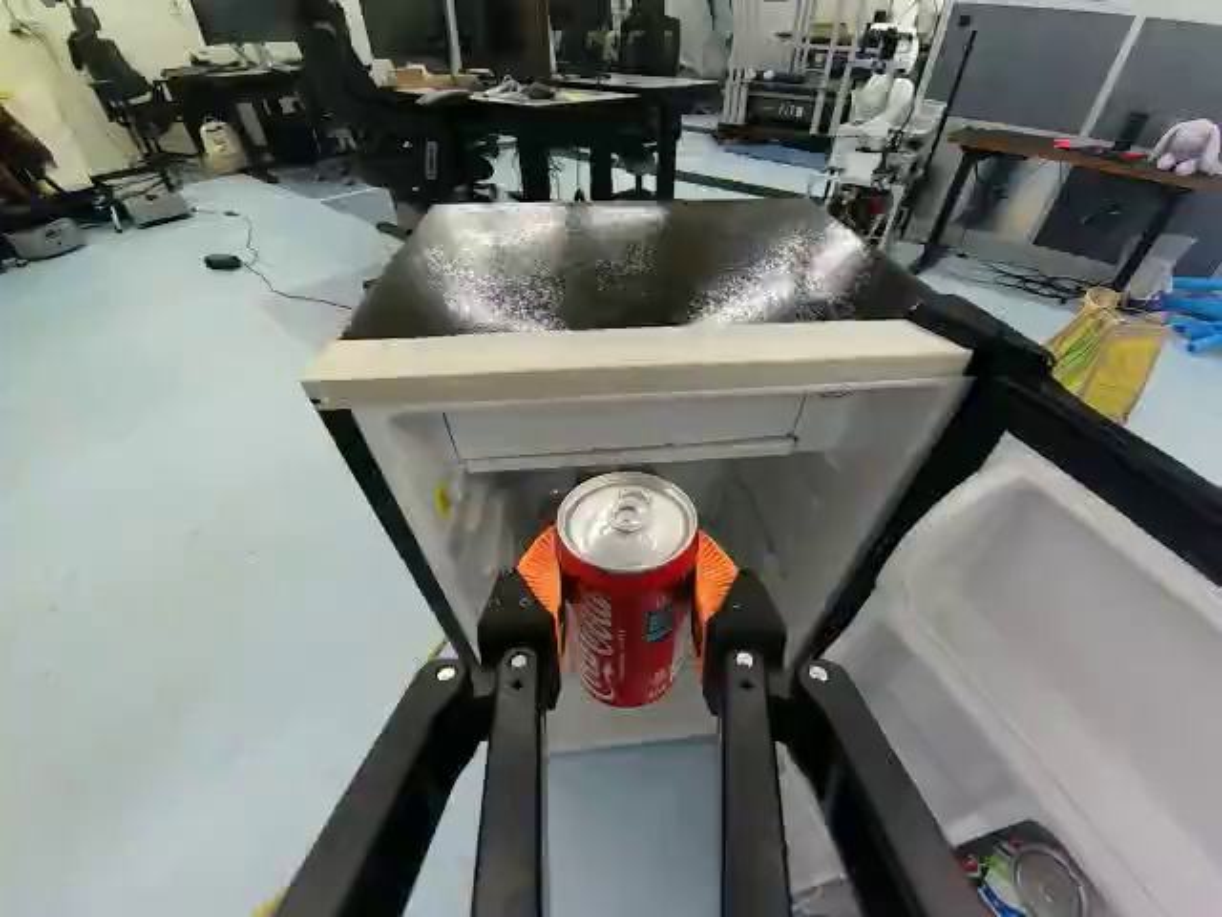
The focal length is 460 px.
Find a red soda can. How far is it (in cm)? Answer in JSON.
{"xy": [627, 602], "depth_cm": 14.6}
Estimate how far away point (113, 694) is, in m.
0.889
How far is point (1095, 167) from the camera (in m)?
1.916
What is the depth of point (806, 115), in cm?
448.6
